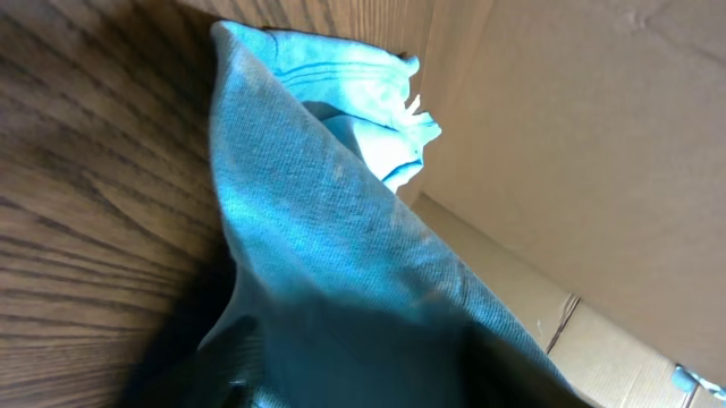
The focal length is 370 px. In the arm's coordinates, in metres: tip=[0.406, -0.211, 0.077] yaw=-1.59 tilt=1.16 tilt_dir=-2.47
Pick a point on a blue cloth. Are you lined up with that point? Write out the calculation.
Blue cloth: at (361, 295)
Spot straight below the gripper: (125, 158)
Gap right in the picture ≈ 0.007 m
Gap up in the picture ≈ 0.016 m (as if seen from straight overhead; perspective puts the point's pixel below the landing spot)
Picture right, in the arm's axes = (cos(yaw), sin(yaw)) = (cos(-1.59), sin(-1.59)) = (-0.019, -1.000)
Picture up, in the arm's axes = (-sin(yaw), cos(yaw)) = (1.000, -0.019)
Move = gap right × picture right + gap up × picture up = 0.007 × (-0.019, -1.000) + 0.016 × (1.000, -0.019) = (0.016, -0.007) m
New position = tip + move = (0.406, -0.211) + (0.016, -0.007) = (0.422, -0.218) m
Length of the move = √(0.016² + (-0.007)²) = 0.017 m
Lined up (within 0.02 m)? 0.017 < 0.02, so yes
